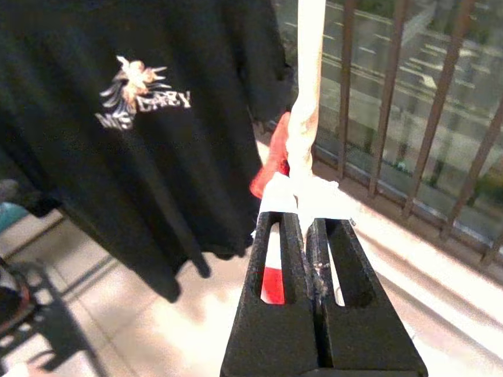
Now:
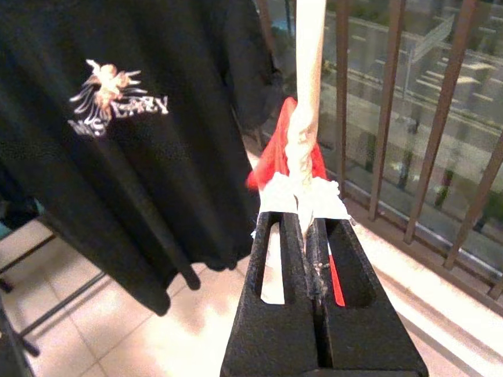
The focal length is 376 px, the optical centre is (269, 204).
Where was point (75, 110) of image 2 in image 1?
[105, 104]
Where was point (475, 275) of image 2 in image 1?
[468, 245]
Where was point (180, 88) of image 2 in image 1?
[201, 83]
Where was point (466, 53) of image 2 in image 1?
[462, 44]
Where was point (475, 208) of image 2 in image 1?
[467, 185]
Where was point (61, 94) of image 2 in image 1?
[93, 89]
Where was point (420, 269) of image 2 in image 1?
[417, 242]
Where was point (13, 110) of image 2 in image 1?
[51, 104]
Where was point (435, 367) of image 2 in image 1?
[430, 332]
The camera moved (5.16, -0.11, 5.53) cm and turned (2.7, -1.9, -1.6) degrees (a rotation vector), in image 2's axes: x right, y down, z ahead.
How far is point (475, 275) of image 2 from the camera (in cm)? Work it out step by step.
In image 1: (468, 245)
Lens distortion: small
Corrected for the turn = (468, 245) rotated by (-2.7, 1.9, 1.6) degrees = (484, 270)
Disparity in x = 484 − 475 = 9 px, too small to triangulate
Depth by eye ≈ 98.9 cm
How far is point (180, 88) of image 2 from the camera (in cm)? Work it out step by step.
In image 1: (201, 83)
Lens distortion: small
Corrected for the turn = (201, 83) rotated by (-2.7, 1.9, 1.6) degrees = (218, 101)
Disparity in x = 218 − 180 = 38 px
Pixels from centre = 218 − 269 = -51 px
Depth = (focal length × move right − pixels from centre × move ahead) / disparity = (376 × 5.16 − (-51) × 5.53) / 38 = (1940.16 − (-282.03)) / 38 = 2222.19 / 38 = 58.5 cm
